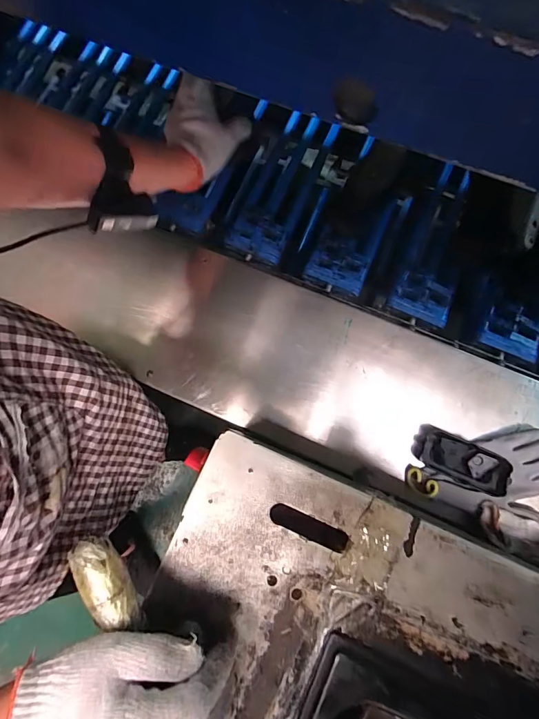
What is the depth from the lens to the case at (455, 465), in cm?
51.1
